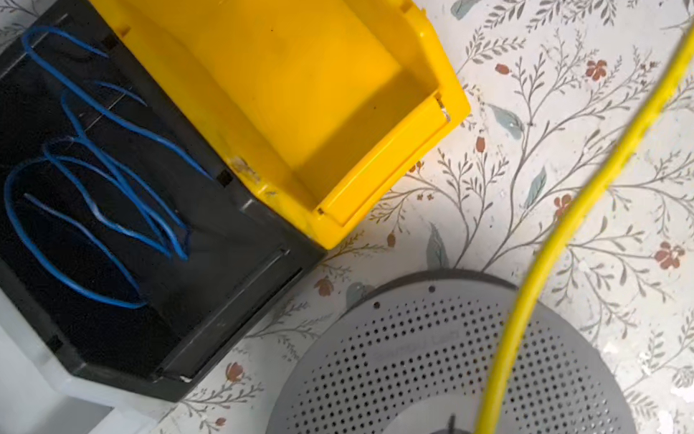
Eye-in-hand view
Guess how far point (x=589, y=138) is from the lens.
29.8 cm.
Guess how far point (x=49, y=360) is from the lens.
27.4 cm.
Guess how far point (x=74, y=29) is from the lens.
27.6 cm.
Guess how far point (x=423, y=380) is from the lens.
25.2 cm.
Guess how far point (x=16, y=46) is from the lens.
28.0 cm.
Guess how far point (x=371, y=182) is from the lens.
28.7 cm.
